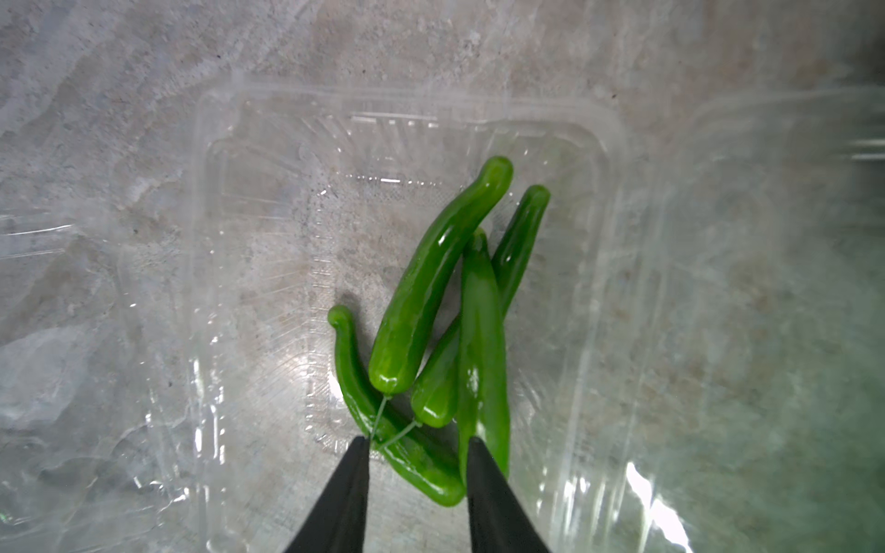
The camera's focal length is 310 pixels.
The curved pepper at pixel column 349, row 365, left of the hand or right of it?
left
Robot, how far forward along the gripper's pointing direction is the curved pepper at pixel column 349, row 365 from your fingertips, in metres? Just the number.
0.054
